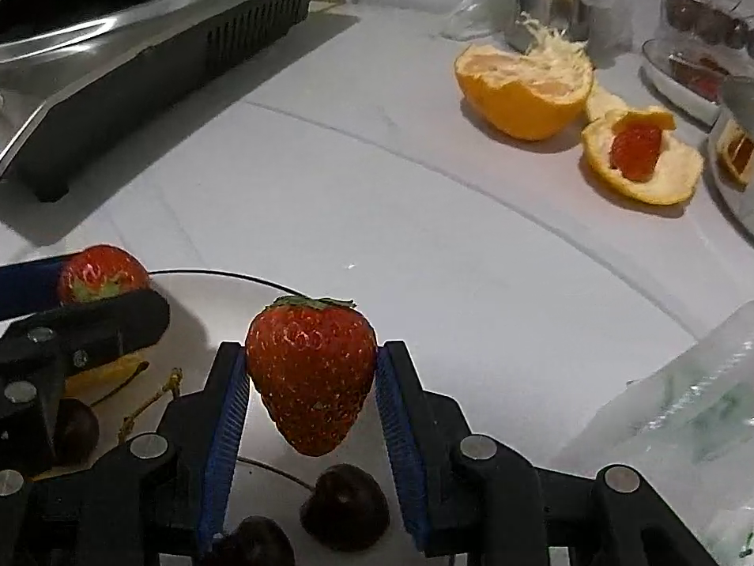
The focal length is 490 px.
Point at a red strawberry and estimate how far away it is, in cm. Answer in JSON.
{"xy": [311, 350], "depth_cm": 11.0}
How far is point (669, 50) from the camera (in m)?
0.32
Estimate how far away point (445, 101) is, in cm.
34.8
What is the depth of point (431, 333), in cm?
19.8
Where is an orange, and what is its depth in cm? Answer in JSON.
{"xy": [530, 96], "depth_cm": 25.9}
